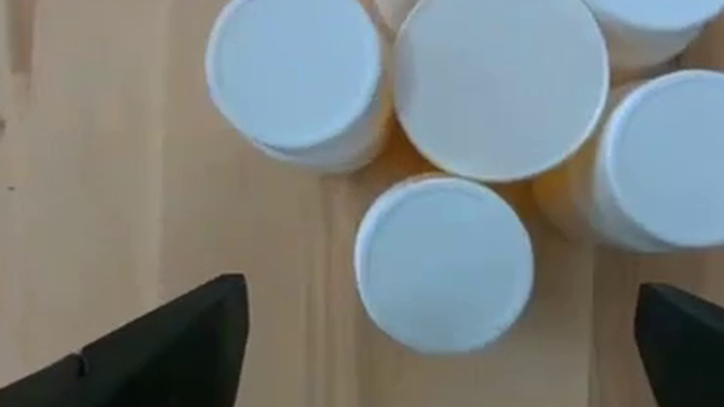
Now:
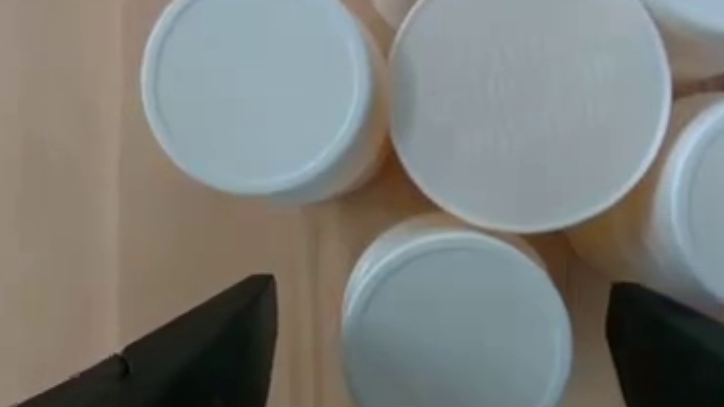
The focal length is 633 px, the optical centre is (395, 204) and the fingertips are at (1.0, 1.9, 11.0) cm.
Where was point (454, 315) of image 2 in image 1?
[442, 242]
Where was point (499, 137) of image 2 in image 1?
[478, 107]
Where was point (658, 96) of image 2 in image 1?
[599, 79]
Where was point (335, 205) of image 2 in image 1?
[345, 180]
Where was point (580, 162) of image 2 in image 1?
[539, 126]
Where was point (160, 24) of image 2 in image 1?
[220, 20]
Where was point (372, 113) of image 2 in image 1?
[381, 92]
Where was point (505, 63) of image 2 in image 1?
[482, 53]
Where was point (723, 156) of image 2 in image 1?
[645, 123]
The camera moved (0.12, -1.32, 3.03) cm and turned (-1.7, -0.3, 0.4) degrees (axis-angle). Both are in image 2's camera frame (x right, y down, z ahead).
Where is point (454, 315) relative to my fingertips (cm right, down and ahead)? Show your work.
In image 1: (442, 242)
Lens distortion: small
With the camera's turn undone = (442, 242) rotated by (1.7, 0.3, -0.4) degrees = (445, 223)
Parallax in y = 223 - 315 = -92 px
Pixels from centre = 223 - 204 = 19 px
Depth = (focal length * move down - pixels from centre * move ahead) / parallax = (633 * (-1.32) - 19 * 3.03) / (-92) = (-835.56 - 57.57) / (-92) = -893.13 / (-92) = 9.7 cm
Right of the camera = (x - centre x) * depth / focal length = (454 - 395) * 9.7 / 633 = 0.9 cm
Down from the camera = (y - centre y) * depth / focal length = (315 - 204) * 9.7 / 633 = 1.7 cm
Offset = (right, down, depth) - fingertips = (0.9, 1.7, 9.7) - (1.0, 1.9, 11.0) = (-0.1, -0.2, -1.3) cm
Would closing now pinch that exact spot? yes
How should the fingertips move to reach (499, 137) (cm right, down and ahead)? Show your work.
In image 1: (478, 107)
Lens distortion: small
With the camera's turn undone = (478, 107) rotated by (1.7, 0.3, -0.4) degrees = (481, 87)
Parallax in y = 87 - 137 = -50 px
Pixels from centre = 87 - 204 = -117 px
Depth = (focal length * move down - pixels from centre * move ahead) / parallax = (633 * (-1.32) - (-117) * 3.03) / (-50) = (-835.56 - (-354.51)) / (-50) = -481.05 / (-50) = 9.6 cm
Right of the camera = (x - centre x) * depth / focal length = (499 - 395) * 9.6 / 633 = 1.6 cm
Down from the camera = (y - centre y) * depth / focal length = (137 - 204) * 9.6 / 633 = -1.0 cm
Offset = (right, down, depth) - fingertips = (1.6, -1.0, 9.6) - (1.0, 1.9, 11.0) = (0.6, -2.9, -1.4) cm
Would closing now pinch that exact spot? no
